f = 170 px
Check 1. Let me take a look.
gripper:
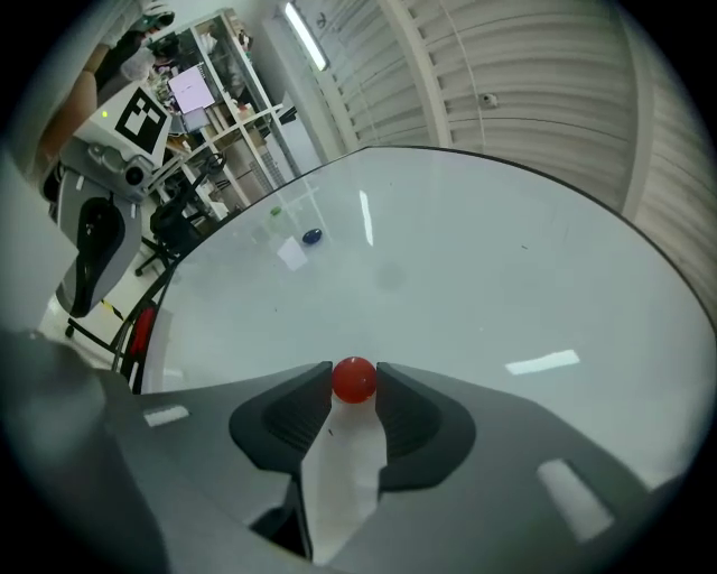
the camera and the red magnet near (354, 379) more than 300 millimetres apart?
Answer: Nope
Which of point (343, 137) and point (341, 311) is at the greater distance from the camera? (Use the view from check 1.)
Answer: point (343, 137)
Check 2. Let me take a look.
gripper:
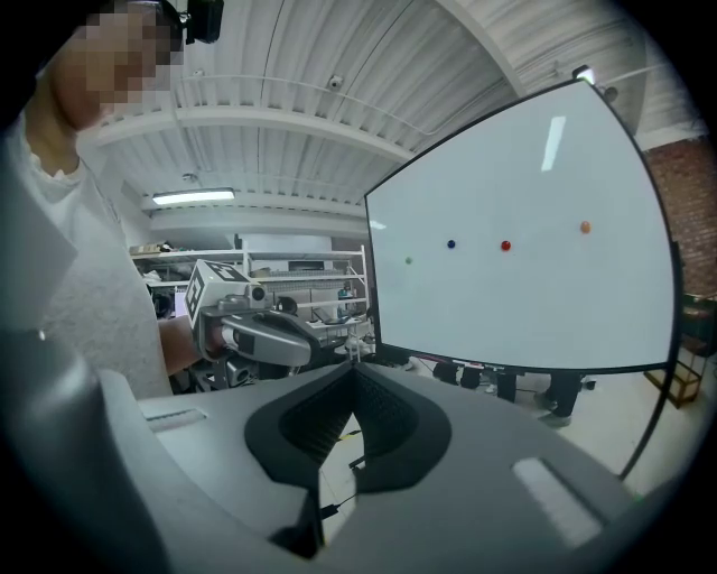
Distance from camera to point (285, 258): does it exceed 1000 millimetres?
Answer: Yep
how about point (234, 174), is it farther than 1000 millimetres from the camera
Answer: Yep
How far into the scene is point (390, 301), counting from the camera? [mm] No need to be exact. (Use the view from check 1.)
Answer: 142
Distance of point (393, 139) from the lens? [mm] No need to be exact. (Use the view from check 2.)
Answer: 1804
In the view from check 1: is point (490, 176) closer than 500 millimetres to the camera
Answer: Yep
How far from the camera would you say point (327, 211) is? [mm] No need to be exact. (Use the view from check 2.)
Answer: 3137
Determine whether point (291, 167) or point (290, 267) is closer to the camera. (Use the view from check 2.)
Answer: point (291, 167)
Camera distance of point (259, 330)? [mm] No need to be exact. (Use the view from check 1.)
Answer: 158
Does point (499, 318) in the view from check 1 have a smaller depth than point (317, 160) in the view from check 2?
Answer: Yep
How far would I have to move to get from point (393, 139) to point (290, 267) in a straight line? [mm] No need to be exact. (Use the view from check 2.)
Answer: 2917
